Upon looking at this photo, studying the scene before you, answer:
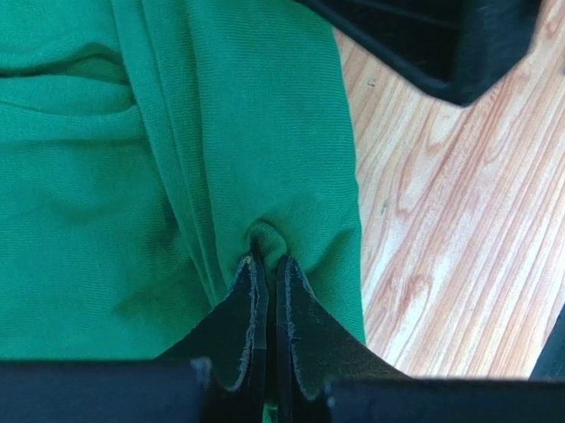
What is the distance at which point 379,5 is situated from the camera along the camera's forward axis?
99mm

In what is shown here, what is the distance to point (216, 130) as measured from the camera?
0.483 ft

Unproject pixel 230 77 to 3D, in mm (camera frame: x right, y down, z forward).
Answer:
(-15, -39, 146)

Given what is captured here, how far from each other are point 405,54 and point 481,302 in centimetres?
12.1

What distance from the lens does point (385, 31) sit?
9.6 centimetres

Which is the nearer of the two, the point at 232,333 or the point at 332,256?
the point at 232,333

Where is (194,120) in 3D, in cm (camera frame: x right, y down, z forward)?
(-2.6, -2.7, 15.0)

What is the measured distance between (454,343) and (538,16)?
0.422 ft

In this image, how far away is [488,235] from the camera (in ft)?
0.59

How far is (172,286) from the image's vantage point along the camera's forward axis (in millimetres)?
159

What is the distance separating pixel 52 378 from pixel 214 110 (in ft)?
0.40

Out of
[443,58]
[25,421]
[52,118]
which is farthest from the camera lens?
[52,118]

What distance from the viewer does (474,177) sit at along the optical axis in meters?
0.18

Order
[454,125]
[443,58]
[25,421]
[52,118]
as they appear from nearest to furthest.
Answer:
[25,421], [443,58], [52,118], [454,125]

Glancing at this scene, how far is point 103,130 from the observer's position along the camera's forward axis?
15.0 cm

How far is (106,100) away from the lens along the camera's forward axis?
150 millimetres

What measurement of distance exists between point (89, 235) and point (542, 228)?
0.16 meters

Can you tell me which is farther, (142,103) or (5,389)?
(142,103)

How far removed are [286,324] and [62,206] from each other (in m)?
0.09

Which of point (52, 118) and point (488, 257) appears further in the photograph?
point (488, 257)

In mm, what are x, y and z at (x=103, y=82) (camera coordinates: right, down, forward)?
(-54, -39, 149)

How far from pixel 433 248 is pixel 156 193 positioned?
0.10m

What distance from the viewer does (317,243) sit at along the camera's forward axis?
0.15 m
